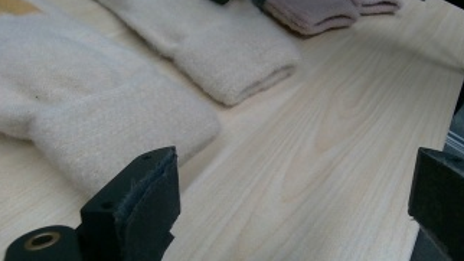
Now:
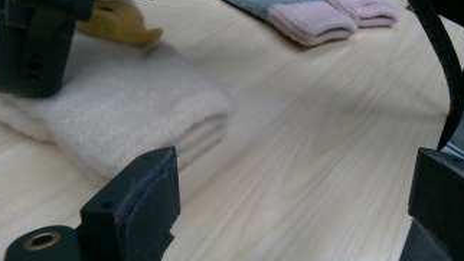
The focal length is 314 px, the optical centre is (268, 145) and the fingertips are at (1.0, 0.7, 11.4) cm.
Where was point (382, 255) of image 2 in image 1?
[391, 259]
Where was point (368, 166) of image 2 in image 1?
[373, 162]
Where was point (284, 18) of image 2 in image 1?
[283, 6]
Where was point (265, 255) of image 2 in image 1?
out of view
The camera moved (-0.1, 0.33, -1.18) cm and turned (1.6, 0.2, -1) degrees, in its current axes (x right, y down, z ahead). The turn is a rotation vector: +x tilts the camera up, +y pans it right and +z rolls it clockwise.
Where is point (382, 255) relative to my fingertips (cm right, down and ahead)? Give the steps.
Match in image 1: (391, 259)
Lens distortion: small
With the camera's turn undone = (391, 259) rotated by (-1.6, -0.2, 1) degrees = (389, 271)
Disparity in y = 271 - 255 = 16 px
Pixels from centre = 271 - 145 = 126 px
Depth = (focal length * move down - pixels from centre * move ahead) / disparity = (314 * 0.33 - 126 * (-1.18)) / 16 = (103.62 - (-148.68)) / 16 = 252.3 / 16 = 15.8 cm
Right of the camera = (x - centre x) * depth / focal length = (382 - 268) * 15.8 / 314 = 5.7 cm
Down from the camera = (y - centre y) * depth / focal length = (255 - 145) * 15.8 / 314 = 5.5 cm
Offset = (right, down, depth) - fingertips = (5.7, 5.5, 15.8) - (1.0, 0.7, 11.4) = (4.7, 4.8, 4.4) cm
Between the fingers? no
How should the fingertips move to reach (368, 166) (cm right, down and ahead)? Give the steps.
Match in image 1: (373, 162)
Lens distortion: small
With the camera's turn undone = (373, 162) rotated by (-1.6, -0.2, 1) degrees = (372, 173)
Disparity in y = 173 - 166 = 7 px, too small to triangulate
Estimated depth: about 20.3 cm
Right of the camera = (x - centre x) * depth / focal length = (368 - 268) * 20.3 / 314 = 6.5 cm
Down from the camera = (y - centre y) * depth / focal length = (166 - 145) * 20.3 / 314 = 1.4 cm
Offset = (right, down, depth) - fingertips = (6.5, 1.4, 20.3) - (1.0, 0.7, 11.4) = (5.5, 0.7, 8.9) cm
Between the fingers? no
